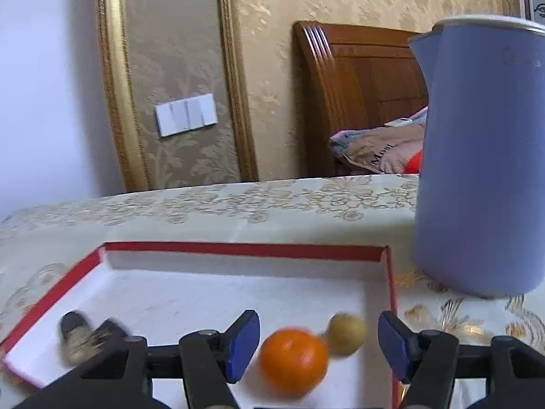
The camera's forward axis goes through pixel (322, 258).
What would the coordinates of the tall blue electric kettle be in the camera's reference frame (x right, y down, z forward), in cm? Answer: [14.1, -3.2, 24.2]
